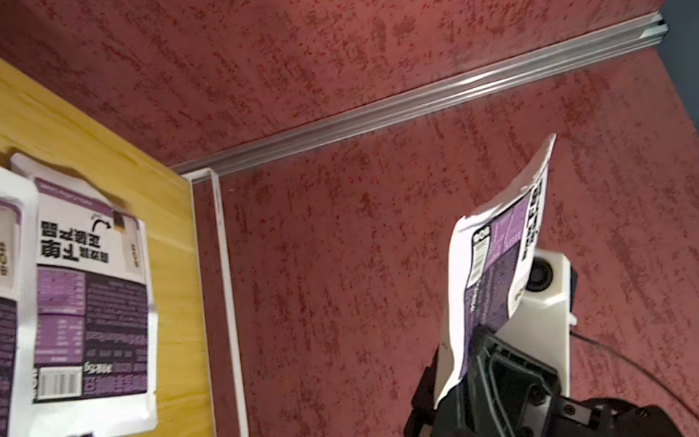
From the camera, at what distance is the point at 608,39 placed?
2.709 ft

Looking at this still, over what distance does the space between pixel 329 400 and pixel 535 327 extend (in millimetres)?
528

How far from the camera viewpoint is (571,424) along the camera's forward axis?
0.30 meters

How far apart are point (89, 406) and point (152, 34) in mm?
475

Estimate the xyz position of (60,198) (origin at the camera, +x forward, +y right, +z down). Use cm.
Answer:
(22.1, -14.2, -0.9)

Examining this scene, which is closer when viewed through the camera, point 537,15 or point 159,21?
point 159,21

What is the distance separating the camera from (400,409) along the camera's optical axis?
2.585ft

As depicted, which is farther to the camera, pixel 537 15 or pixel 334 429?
pixel 334 429

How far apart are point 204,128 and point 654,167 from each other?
694 millimetres

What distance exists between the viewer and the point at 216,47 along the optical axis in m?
0.62

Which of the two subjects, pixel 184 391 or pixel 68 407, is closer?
pixel 68 407

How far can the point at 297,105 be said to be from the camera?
0.81 meters

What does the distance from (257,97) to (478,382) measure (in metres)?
0.60

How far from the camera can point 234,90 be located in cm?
72.7

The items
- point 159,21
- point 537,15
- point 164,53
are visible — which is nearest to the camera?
point 159,21

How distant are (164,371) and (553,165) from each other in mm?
700

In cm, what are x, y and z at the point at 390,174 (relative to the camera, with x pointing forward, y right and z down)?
(87.2, 6.2, -7.4)

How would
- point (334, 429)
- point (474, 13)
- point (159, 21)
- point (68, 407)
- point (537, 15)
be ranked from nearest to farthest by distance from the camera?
point (68, 407)
point (159, 21)
point (474, 13)
point (537, 15)
point (334, 429)

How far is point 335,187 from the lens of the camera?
88.2 centimetres

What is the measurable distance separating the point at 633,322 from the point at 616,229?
12.2 centimetres

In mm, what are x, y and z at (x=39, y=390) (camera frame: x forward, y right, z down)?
(190, -129, 67)

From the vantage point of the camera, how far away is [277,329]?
33.17 inches

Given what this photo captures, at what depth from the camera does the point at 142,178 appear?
0.32 meters
